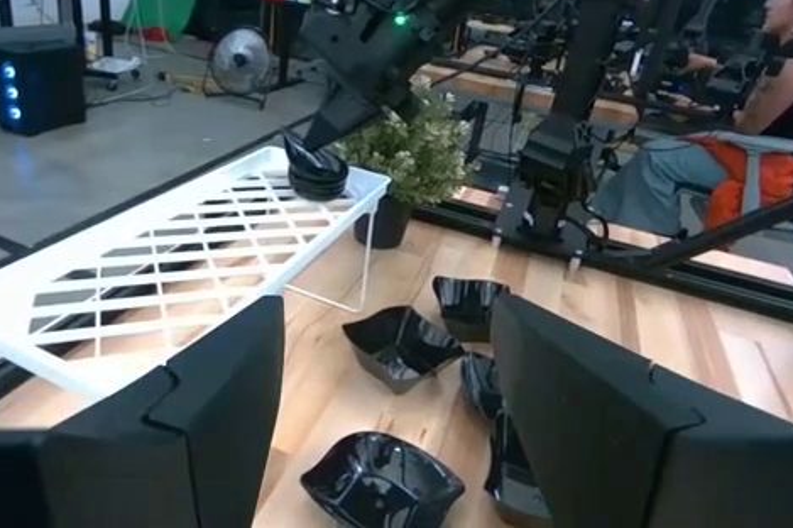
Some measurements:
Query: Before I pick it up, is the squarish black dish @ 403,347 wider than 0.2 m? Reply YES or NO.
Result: NO.
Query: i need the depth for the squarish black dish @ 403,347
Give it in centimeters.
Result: 50.1 cm from the camera.
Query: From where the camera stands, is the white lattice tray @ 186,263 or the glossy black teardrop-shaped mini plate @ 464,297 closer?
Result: It looks like the white lattice tray is nearer.
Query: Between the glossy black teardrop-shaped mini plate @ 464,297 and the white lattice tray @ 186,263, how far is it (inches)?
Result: Approximately 12.2 in.
